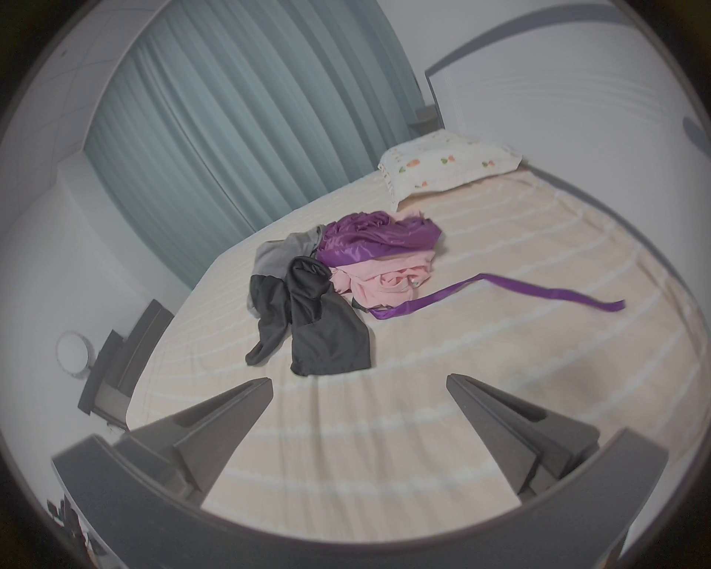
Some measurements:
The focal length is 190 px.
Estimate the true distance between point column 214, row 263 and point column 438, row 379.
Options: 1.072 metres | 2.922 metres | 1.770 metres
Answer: 1.770 metres
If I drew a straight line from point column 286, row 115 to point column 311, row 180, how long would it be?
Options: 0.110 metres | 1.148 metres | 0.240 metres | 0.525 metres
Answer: 0.525 metres
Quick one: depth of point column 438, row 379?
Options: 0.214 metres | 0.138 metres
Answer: 0.214 metres
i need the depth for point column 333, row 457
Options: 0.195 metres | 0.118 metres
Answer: 0.195 metres
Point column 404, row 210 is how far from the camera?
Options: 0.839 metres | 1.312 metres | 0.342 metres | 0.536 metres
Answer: 0.536 metres
